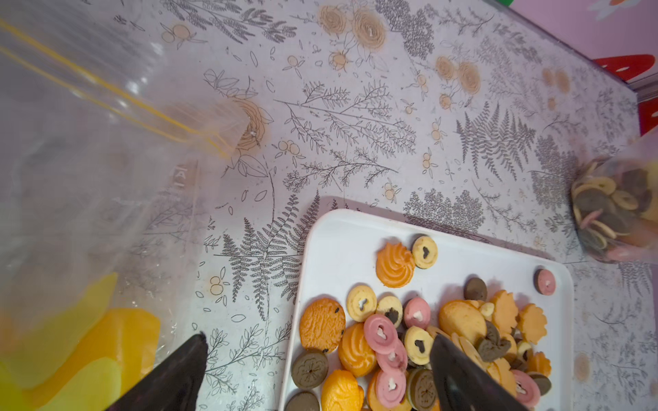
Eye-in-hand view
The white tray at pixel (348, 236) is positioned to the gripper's right.
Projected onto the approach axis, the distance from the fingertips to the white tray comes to 12 cm.
